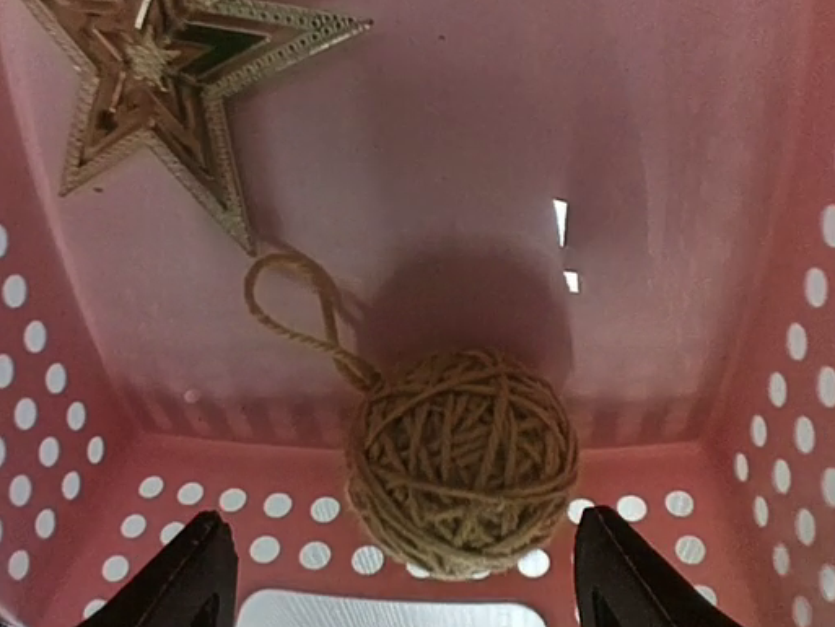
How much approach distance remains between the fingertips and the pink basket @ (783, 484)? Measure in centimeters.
1 cm
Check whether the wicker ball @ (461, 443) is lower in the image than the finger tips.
no
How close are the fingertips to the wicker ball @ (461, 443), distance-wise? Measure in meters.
0.02 m
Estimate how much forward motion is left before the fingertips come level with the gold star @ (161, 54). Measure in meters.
0.06 m
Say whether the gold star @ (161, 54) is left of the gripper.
yes
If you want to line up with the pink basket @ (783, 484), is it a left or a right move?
right
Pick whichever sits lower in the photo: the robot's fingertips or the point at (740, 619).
the point at (740, 619)
